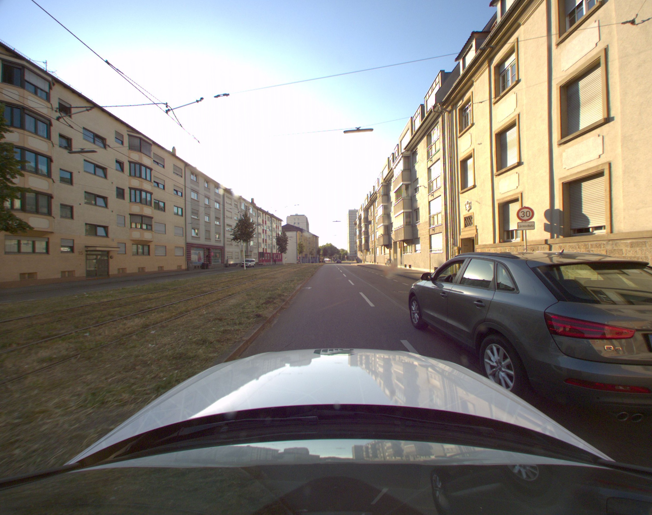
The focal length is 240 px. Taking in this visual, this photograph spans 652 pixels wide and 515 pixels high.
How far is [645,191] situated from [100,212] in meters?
33.8

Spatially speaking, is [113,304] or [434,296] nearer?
[434,296]

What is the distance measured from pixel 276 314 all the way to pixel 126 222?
2772 cm

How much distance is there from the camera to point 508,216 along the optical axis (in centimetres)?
1159

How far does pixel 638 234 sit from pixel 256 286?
13.7 metres

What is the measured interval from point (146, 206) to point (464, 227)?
103ft

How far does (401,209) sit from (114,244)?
28558mm

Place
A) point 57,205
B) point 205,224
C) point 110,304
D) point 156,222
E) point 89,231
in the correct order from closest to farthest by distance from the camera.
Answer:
point 110,304 < point 57,205 < point 89,231 < point 156,222 < point 205,224

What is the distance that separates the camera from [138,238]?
1028 inches

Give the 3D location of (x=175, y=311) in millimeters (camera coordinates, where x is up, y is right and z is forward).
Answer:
(-1550, -4397, 6923)

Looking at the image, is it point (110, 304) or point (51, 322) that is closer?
point (51, 322)

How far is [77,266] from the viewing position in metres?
20.4

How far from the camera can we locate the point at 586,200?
318 inches

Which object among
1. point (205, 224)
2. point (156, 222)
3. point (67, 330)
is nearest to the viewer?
point (67, 330)

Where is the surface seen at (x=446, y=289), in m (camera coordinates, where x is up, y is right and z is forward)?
(-0.51, 1.79, 3.77)

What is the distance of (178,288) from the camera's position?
13097mm

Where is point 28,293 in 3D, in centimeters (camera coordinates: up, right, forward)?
(-225, -1848, 1492)

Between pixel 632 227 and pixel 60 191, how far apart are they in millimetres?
32502

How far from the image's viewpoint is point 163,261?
3072cm

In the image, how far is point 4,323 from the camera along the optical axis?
607 cm

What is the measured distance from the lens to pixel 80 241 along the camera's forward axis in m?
20.8

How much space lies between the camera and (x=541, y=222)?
372 inches

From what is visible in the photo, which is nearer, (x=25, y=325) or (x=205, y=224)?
(x=25, y=325)
